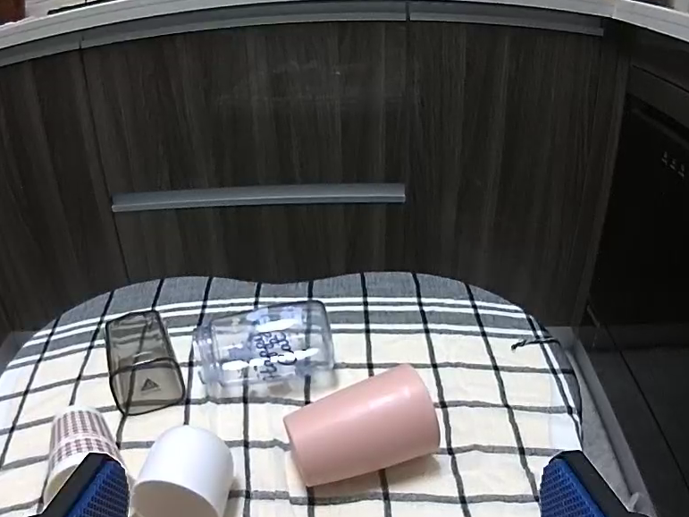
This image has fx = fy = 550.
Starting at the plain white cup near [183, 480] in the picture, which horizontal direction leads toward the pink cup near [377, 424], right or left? Right
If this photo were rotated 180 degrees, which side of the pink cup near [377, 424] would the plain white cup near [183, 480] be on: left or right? Right
